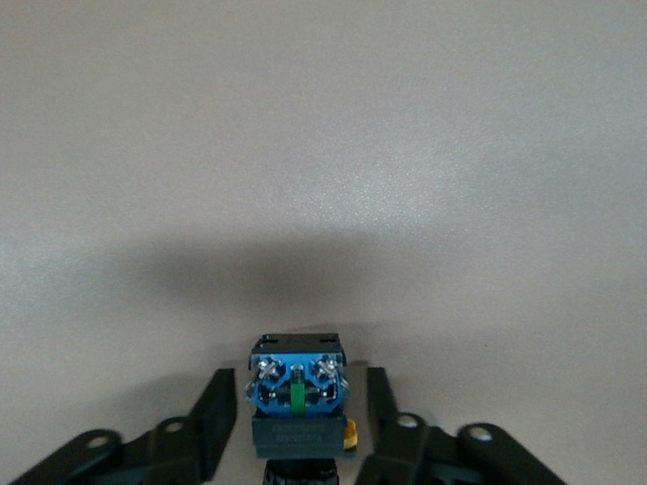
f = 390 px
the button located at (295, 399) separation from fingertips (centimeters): 3
